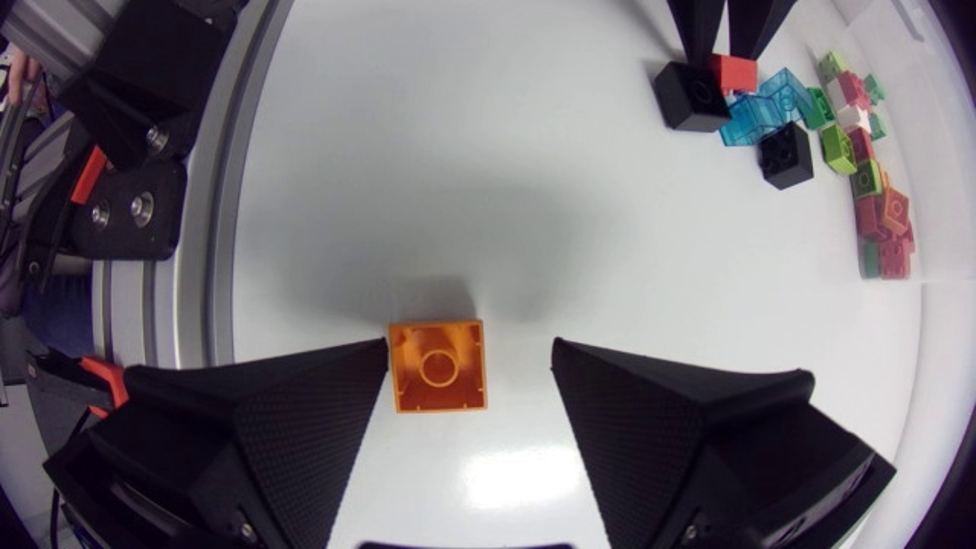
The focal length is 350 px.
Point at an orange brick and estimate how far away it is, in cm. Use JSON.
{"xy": [438, 366], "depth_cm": 11.4}
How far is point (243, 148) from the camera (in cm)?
13.5
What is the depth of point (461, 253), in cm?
13.9
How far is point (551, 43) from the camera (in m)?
0.15
